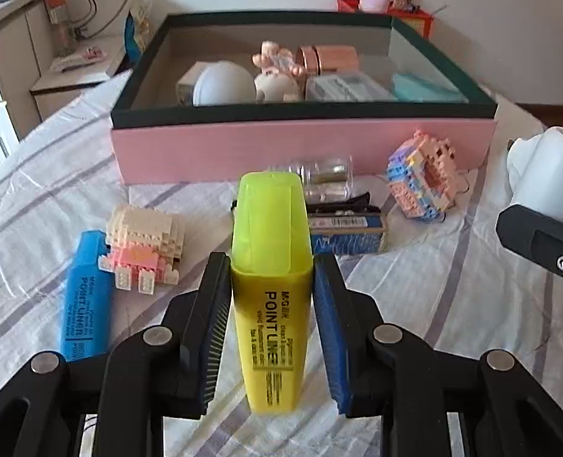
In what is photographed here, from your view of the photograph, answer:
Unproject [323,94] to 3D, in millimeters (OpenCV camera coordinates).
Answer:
(34, -106, 286)

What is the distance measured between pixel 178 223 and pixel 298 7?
1.356 m

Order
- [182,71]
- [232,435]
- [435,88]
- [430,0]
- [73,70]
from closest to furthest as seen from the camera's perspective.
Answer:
[232,435]
[435,88]
[182,71]
[73,70]
[430,0]

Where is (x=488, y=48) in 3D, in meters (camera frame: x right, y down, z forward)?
(1.029, -0.830, 1.487)

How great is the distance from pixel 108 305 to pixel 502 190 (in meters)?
0.280

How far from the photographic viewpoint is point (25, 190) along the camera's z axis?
0.782 feet

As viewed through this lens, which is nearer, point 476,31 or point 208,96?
point 208,96

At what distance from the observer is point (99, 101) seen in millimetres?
331

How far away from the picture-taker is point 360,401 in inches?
2.84

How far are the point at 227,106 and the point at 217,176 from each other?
2.06 inches

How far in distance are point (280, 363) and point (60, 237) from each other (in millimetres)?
168

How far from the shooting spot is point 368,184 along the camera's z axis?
0.262 metres

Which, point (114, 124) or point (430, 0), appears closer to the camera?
point (114, 124)

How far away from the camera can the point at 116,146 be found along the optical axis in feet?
0.757

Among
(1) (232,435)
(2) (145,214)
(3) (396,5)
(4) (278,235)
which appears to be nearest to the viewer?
(4) (278,235)

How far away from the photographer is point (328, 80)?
0.968ft

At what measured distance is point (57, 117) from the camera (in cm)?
31.2

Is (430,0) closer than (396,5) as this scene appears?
No

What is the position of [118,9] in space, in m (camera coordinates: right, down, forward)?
(-0.607, -0.791, 1.128)

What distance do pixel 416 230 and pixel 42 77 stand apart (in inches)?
49.69

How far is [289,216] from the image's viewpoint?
12.3 centimetres

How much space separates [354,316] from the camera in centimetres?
9.0

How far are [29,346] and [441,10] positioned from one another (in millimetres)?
1744
